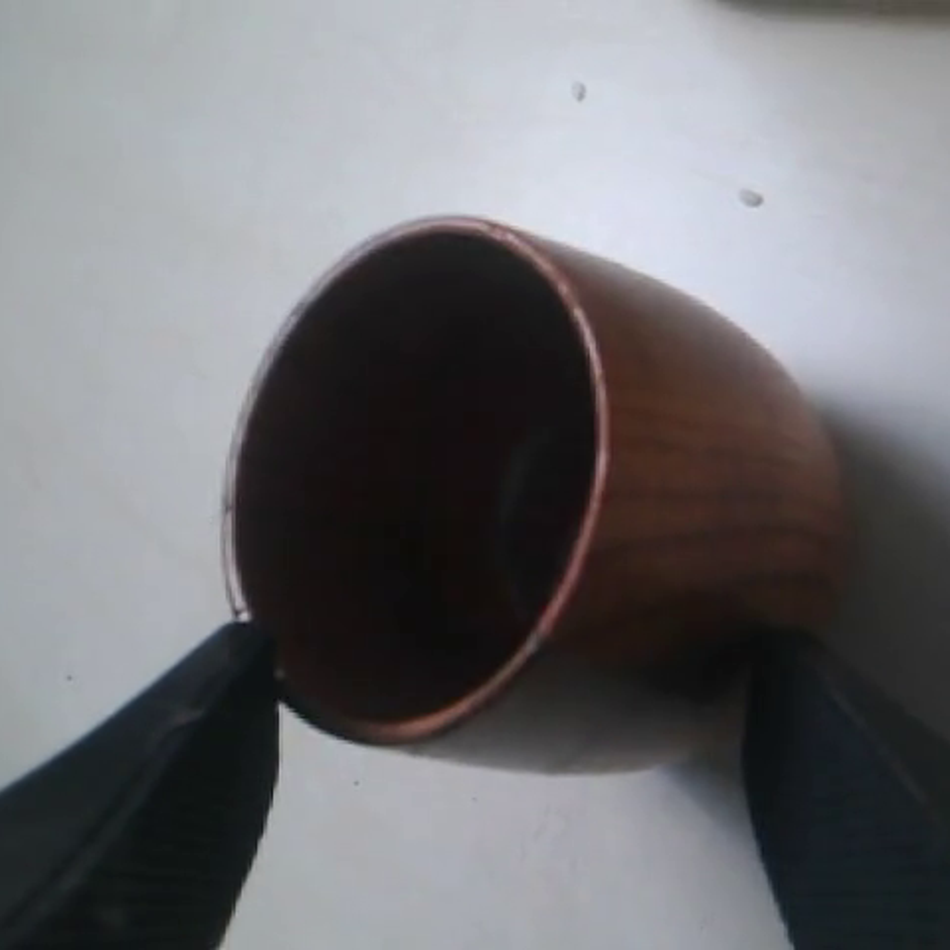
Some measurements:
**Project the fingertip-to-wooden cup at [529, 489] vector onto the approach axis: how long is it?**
Close to 63 millimetres.

